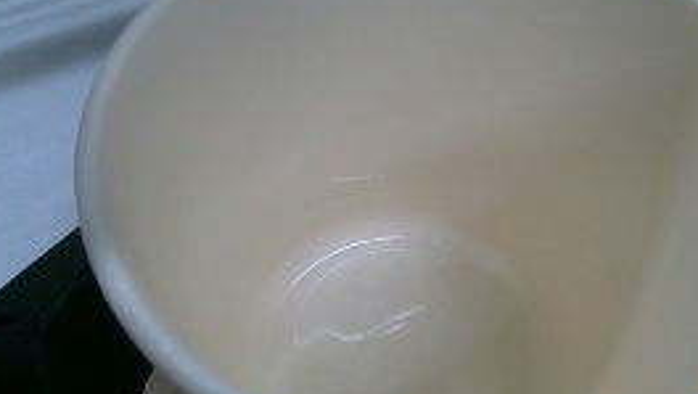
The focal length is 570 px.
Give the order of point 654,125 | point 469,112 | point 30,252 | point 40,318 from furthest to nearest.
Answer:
point 30,252, point 469,112, point 654,125, point 40,318

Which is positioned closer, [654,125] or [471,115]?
[654,125]

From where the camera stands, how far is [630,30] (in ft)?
0.281

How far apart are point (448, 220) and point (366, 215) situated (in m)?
0.019

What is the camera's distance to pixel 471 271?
0.418 ft

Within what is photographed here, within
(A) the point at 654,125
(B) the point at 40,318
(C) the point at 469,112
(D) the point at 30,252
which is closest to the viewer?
(B) the point at 40,318

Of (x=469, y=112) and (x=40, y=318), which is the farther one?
(x=469, y=112)

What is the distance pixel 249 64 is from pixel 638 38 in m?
0.060

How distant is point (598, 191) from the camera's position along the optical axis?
97 millimetres

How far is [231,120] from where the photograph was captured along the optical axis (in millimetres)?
93

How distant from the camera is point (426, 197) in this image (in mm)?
127

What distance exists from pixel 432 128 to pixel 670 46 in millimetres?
43

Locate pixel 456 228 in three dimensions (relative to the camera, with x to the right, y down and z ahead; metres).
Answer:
(0.024, 0.007, 0.130)

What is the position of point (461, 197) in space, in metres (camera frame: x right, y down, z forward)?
(0.024, 0.000, 0.124)

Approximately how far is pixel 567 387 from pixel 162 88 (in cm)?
8.2

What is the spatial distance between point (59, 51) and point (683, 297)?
17.8 cm

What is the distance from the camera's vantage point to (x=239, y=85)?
91 mm

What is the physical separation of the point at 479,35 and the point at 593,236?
4.0cm

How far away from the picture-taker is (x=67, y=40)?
179mm

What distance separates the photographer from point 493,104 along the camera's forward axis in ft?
0.340

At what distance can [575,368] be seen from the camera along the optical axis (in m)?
0.099

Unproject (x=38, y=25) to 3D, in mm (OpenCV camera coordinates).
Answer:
(-100, -55, 183)

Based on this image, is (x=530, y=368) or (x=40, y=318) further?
(x=530, y=368)
